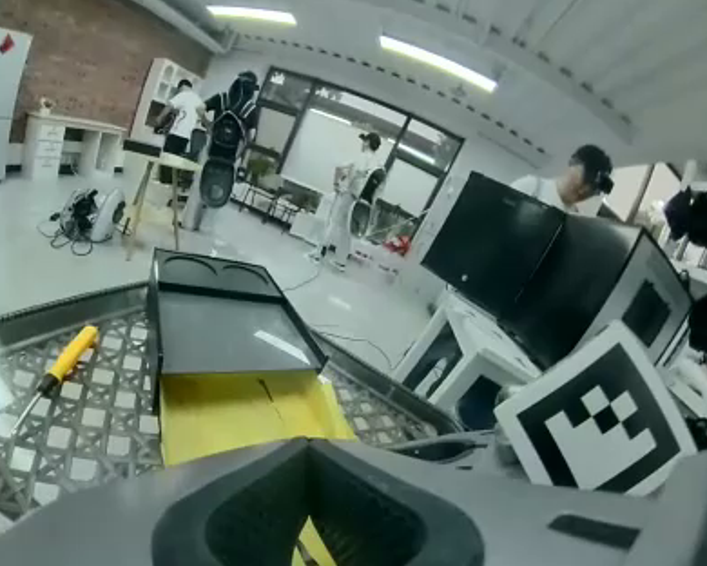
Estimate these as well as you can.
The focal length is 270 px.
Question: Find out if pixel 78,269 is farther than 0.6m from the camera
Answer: yes

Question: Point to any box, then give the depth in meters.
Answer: 231,410, 0.26m

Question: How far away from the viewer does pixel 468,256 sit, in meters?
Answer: 1.10m

